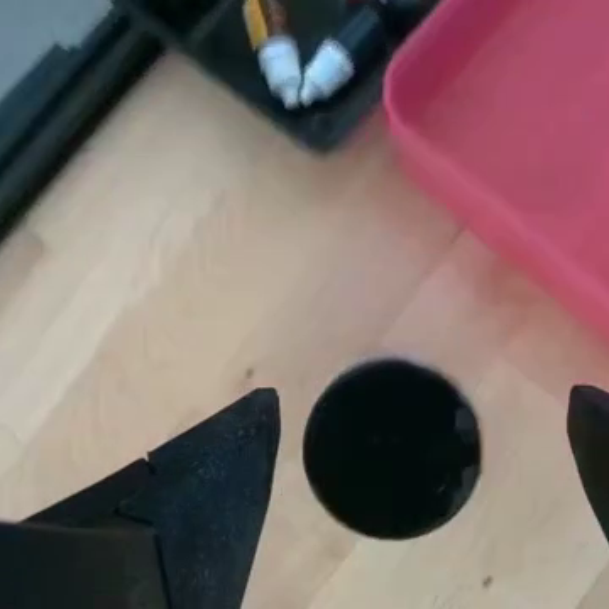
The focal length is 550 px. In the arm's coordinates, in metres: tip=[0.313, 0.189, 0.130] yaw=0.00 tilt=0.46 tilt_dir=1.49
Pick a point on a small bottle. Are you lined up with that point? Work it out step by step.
Small bottle: pixel (273, 43)
Going straight down, the gripper lands at: (407, 399)
Error right in the picture ~ -0.048 m
Error up in the picture ~ 0.146 m
Picture right, in the arm's axes = (cos(yaw), sin(yaw)) = (cos(0.00), sin(0.00)) = (1.000, 0.000)
Picture up, in the arm's axes = (-sin(yaw), cos(yaw)) = (0.000, 1.000)
Move = error right * picture right + error up * picture up = -0.048 * (1.000, 0.000) + 0.146 * (0.000, 1.000) = (-0.048, 0.146) m
Goal = tip + move = (0.313, 0.189) + (-0.048, 0.146) = (0.265, 0.335) m
Length of the move = sqrt((-0.048)**2 + 0.146**2) = 0.154 m
Lined up (within 0.02 m)? 0.154 >= 0.02, so no
